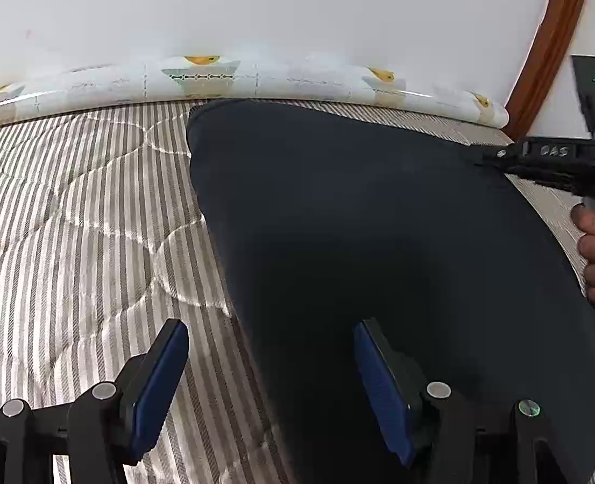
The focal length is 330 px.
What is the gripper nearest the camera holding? Its jaws are open and it isn't holding anything.
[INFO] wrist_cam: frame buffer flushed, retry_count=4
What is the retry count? The retry count is 4.
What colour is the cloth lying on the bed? Dark navy or black
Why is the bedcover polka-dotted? It isn't; it's striped.
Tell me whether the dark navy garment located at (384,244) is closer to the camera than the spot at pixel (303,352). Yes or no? No.
